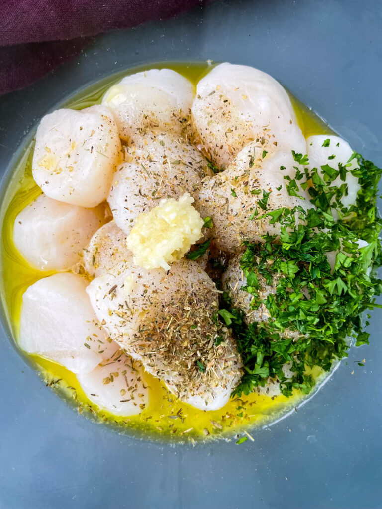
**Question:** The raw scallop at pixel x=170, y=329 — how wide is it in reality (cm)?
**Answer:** 3.8 cm

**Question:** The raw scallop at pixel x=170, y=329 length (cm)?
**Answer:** 6.1 cm

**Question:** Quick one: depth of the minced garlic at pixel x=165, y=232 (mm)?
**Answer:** 209 mm

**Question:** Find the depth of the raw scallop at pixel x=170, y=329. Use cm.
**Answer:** 21.7 cm

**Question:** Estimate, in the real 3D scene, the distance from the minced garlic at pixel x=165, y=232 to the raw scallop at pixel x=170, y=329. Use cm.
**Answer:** 3.5 cm

